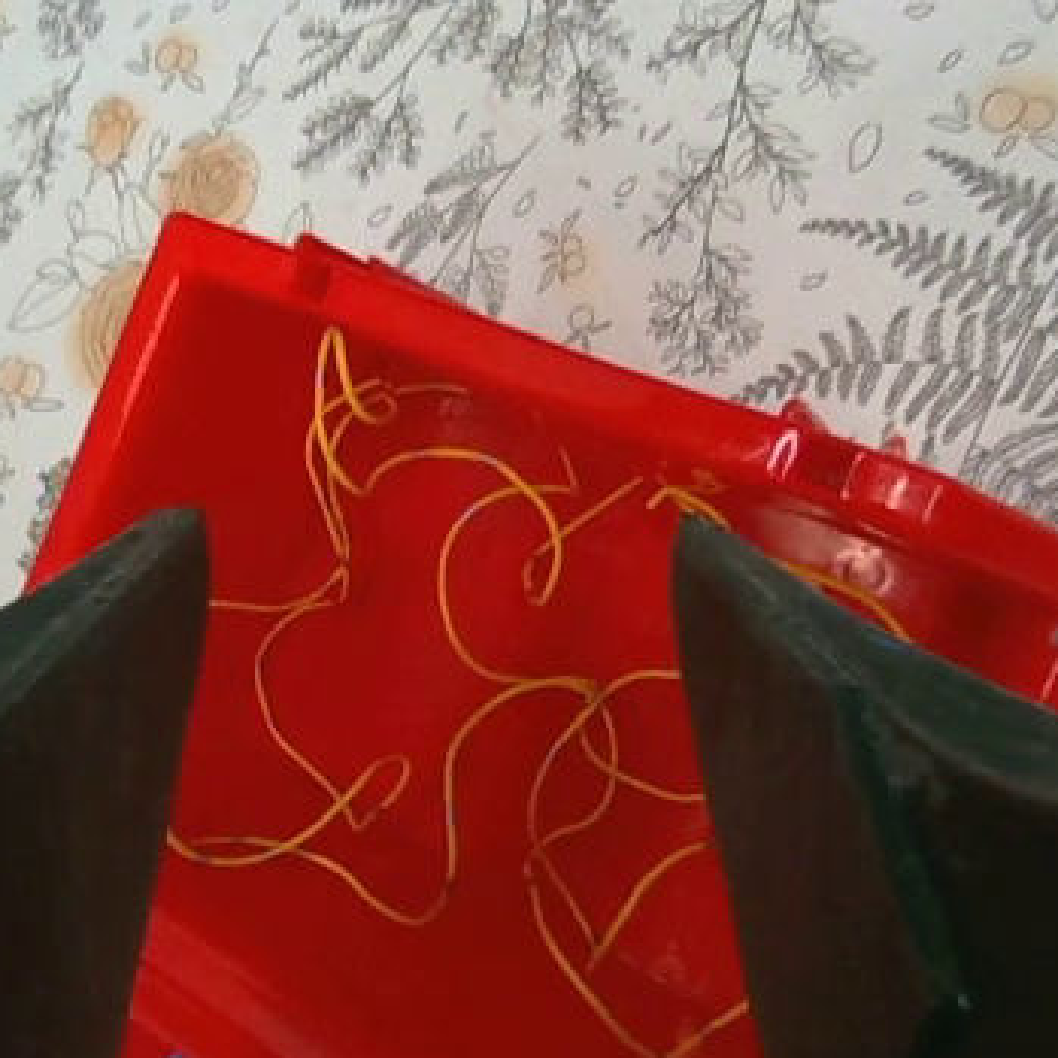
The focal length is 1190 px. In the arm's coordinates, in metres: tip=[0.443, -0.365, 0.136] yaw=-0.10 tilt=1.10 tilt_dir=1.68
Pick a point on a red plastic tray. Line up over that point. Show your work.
Red plastic tray: at (307, 1001)
Where the gripper would land: (644, 574)
Offset right in the picture ≈ -0.037 m
Offset up in the picture ≈ -0.069 m
Picture right, in the arm's axes = (cos(yaw), sin(yaw)) = (cos(-0.10), sin(-0.10)) = (0.995, -0.100)
Picture up, in the arm's axes = (-sin(yaw), cos(yaw)) = (0.100, 0.995)
Move = offset right × picture right + offset up × picture up = -0.037 × (0.995, -0.100) + (-0.069) × (0.100, 0.995) = (-0.044, -0.065) m
Goal = tip + move = (0.443, -0.365) + (-0.044, -0.065) = (0.399, -0.430) m
Length of the move = √((-0.044)² + (-0.065)²) = 0.078 m
Lined up to begin with (within 0.02 m)? 0.078 ≥ 0.02, so no
